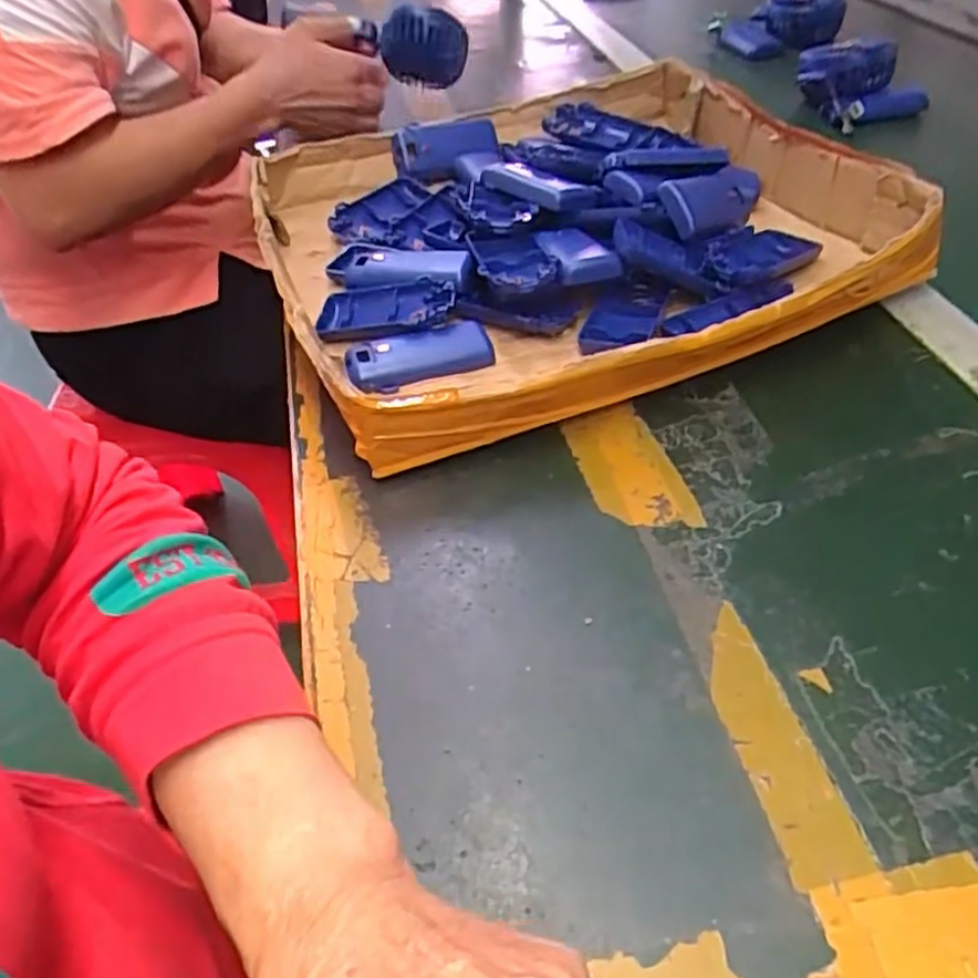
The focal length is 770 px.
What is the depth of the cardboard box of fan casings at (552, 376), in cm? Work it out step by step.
Endpoints: (321, 381), (937, 184)
Actual span ≈ 47.5 cm
Span in pixels = √((937 - 321)² + (381 - 184)²) = 647 px
Depth = focal length × actual span / span in pixels = 770 × 47.5 / 647 = 56.5 cm
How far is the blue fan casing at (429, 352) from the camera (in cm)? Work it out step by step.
Endpoints: (347, 375), (489, 339)
Actual span ≈ 9.4 cm
Span in pixels = √((489 - 347)² + (375 - 339)²) = 146 px
Depth = focal length × actual span / span in pixels = 770 × 9.4 / 146 = 49.6 cm
